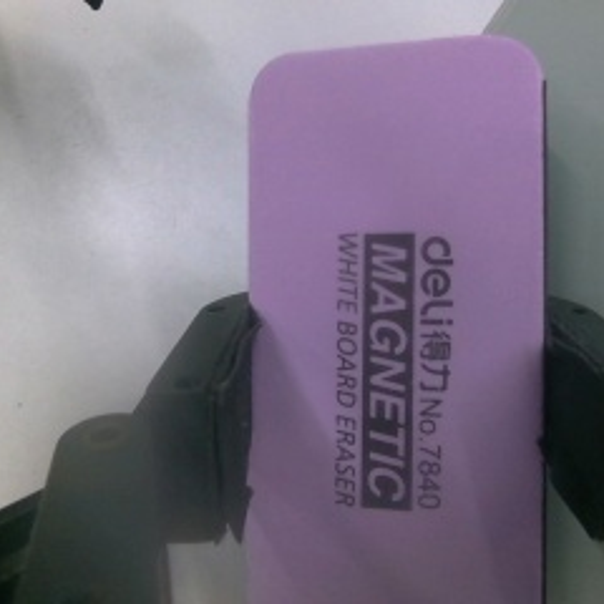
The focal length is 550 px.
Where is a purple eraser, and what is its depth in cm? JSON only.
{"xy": [396, 519], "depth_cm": 7.8}
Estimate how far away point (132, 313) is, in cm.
16.3
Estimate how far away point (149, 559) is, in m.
0.047
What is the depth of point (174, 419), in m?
0.066
